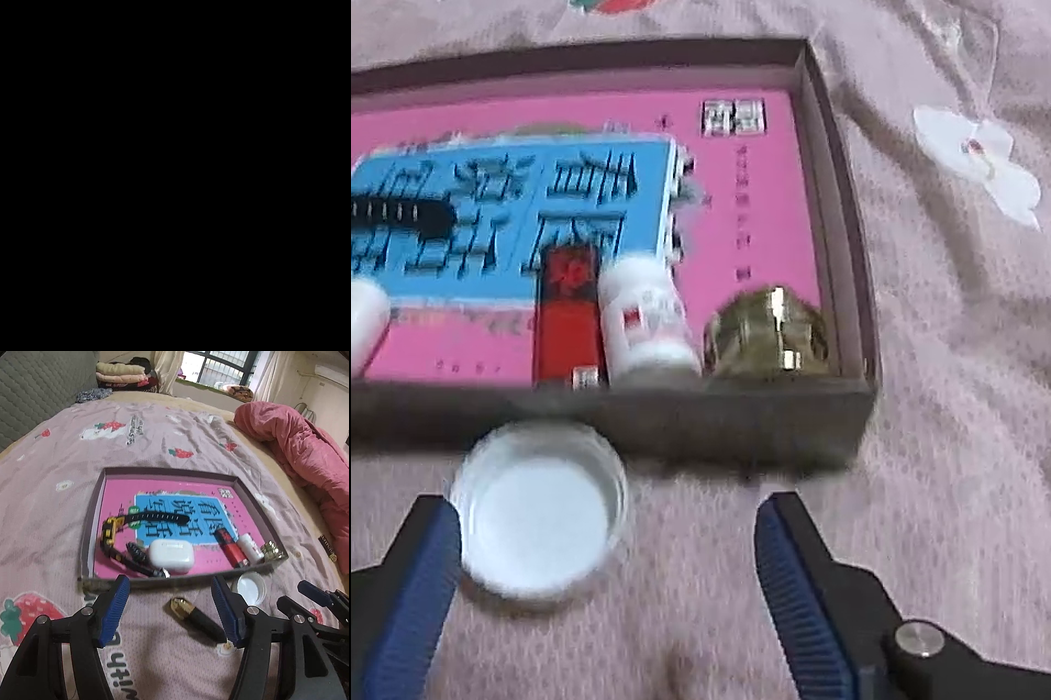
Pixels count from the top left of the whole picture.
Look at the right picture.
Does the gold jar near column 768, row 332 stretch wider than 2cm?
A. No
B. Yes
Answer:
B
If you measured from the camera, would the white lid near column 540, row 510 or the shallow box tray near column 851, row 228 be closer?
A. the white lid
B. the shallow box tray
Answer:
A
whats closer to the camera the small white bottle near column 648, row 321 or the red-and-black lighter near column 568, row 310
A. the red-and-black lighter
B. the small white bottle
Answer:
B
